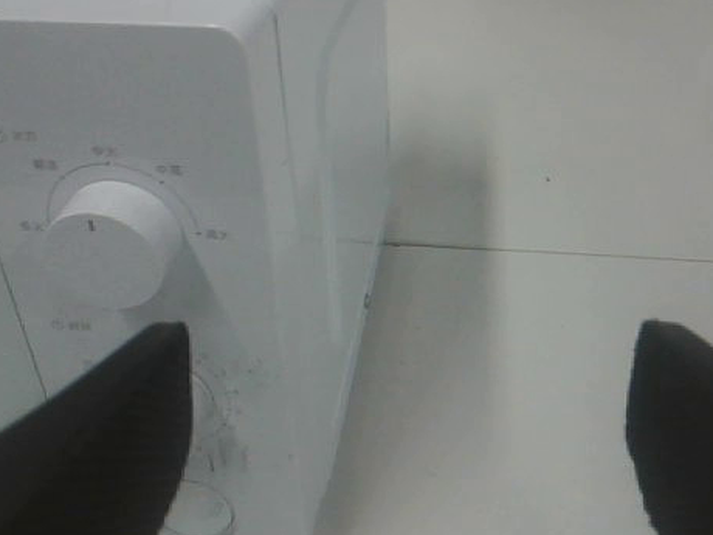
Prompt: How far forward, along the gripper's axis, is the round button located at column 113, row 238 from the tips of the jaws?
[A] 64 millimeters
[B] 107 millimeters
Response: [B]

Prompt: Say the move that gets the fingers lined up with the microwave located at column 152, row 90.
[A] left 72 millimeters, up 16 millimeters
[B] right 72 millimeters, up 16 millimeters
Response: [A]

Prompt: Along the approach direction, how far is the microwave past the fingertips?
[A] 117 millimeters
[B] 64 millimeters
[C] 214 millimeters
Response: [A]

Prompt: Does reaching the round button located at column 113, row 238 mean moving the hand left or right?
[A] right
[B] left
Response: [B]

